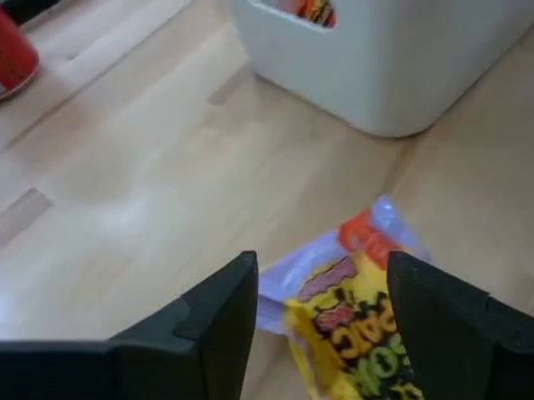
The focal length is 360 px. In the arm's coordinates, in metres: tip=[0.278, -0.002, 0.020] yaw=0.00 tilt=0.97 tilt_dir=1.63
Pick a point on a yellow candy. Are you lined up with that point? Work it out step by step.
Yellow candy: pixel (349, 317)
Where the gripper would land, going straight down: (325, 285)
Gap right in the image ≈ 0.007 m
Gap up in the image ≈ -0.010 m
Image right, in the arm's axes = (cos(yaw), sin(yaw)) = (cos(0.00), sin(0.00)) = (1.000, 0.000)
Image up, in the arm's axes = (-sin(yaw), cos(yaw)) = (0.000, 1.000)
Move = gap right × image right + gap up × image up = 0.007 × (1.000, 0.000) + (-0.010) × (0.000, 1.000) = (0.007, -0.010) m
Goal = tip + move = (0.278, -0.002) + (0.007, -0.010) = (0.285, -0.012) m
Distance to move = √(0.007² + (-0.010)²) = 0.012 m
Lined up (within 0.02 m)? 0.012 < 0.02, so yes
